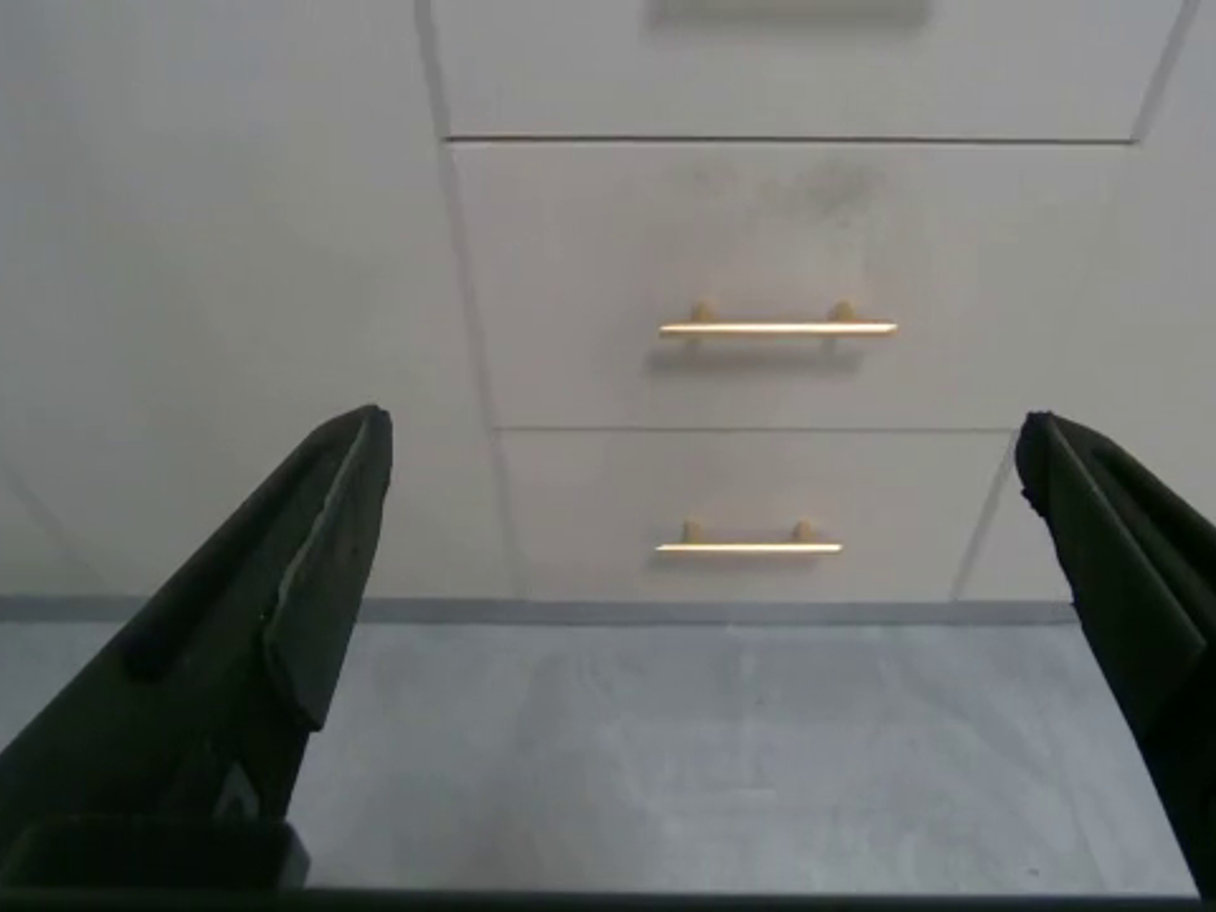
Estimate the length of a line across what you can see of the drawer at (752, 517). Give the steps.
True size ≈ 40.8 cm
Endpoints: (514, 515), (975, 519)
Size in pixels = √((975 - 514)² + (519 - 515)²) = 461 px
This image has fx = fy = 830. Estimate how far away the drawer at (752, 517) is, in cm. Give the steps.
Depth = focal length × true size / size in pixels = 830 × 40.8 / 461 = 73.5 cm
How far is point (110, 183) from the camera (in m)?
0.50
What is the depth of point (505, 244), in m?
0.53
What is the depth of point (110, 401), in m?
0.63
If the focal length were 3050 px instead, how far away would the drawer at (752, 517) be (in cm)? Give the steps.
Depth = focal length × true size / size in pixels = 3050 × 40.8 / 461 = 269.9 cm
